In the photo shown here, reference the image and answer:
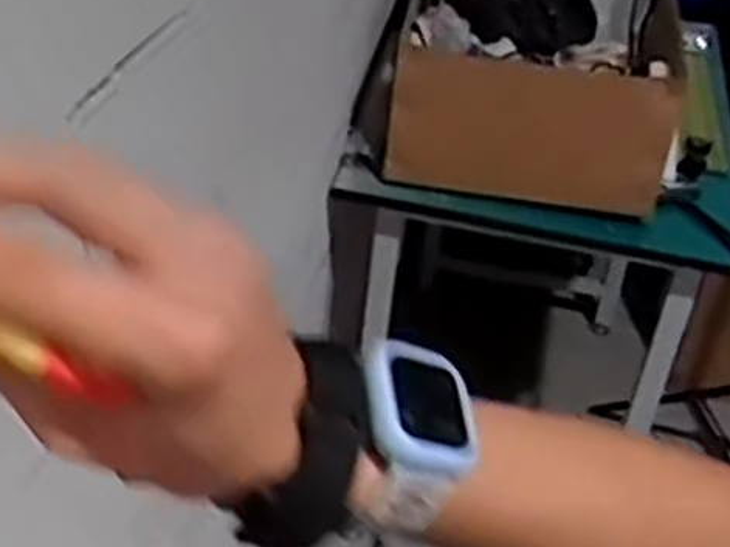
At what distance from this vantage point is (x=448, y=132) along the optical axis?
57.19 inches

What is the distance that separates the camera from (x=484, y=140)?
144.7cm

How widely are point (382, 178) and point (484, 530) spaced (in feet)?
3.925

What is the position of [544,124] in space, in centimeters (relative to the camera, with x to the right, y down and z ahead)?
(22.9, -18.9, 141.0)

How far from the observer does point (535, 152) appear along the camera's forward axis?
144.2cm

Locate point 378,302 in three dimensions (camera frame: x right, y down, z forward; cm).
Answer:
(2.1, 4.5, 164.8)

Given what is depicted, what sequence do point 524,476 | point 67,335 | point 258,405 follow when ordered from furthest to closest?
point 524,476 → point 258,405 → point 67,335

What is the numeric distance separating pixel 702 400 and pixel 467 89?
94.3cm

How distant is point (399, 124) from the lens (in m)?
1.484

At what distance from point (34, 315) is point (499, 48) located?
1.443m

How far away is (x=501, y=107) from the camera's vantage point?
140.9 centimetres

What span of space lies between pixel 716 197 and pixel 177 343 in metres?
1.437

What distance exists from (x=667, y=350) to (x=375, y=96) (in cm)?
65.2

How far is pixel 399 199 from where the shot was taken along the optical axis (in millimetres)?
1547

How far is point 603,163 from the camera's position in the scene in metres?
1.435

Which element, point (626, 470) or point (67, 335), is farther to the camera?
point (626, 470)

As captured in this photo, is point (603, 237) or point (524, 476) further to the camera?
point (603, 237)

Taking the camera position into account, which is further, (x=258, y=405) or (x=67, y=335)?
(x=258, y=405)

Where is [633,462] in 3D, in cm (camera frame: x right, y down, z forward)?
(9.3, 6.6, 37.6)

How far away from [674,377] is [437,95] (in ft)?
2.774

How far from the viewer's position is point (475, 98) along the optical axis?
1.407m

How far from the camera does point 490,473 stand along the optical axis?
36.3 cm

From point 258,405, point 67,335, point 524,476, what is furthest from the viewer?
point 524,476
